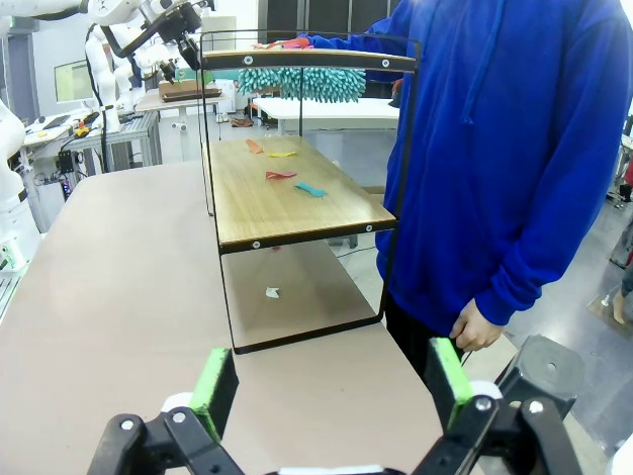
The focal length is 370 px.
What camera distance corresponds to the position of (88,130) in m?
2.000

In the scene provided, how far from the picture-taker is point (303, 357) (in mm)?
436

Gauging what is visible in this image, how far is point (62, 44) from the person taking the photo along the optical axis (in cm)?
390.9

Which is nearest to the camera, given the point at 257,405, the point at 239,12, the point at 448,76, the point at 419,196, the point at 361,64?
the point at 361,64

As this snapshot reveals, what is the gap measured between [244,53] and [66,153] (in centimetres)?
231.7

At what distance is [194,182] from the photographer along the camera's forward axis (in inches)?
36.48

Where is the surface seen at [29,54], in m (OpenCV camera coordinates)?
(-4.216, -2.748, 3.638)

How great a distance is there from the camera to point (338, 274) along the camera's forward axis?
1.962 feet

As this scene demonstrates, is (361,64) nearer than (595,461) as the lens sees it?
Yes

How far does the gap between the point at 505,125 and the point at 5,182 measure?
3.493 ft

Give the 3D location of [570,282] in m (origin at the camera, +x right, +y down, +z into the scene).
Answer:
(1.649, 0.280, 1.942)

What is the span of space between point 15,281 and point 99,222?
0.338 meters

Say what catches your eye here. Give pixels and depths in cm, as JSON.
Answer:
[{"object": "shelf", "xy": [286, 208], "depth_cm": 43.0}]

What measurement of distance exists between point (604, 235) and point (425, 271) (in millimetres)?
3072

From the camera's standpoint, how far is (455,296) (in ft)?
1.796

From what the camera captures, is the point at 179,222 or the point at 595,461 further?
the point at 595,461

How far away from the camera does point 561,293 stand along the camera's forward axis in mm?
1849

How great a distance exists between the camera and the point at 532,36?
32.8 centimetres
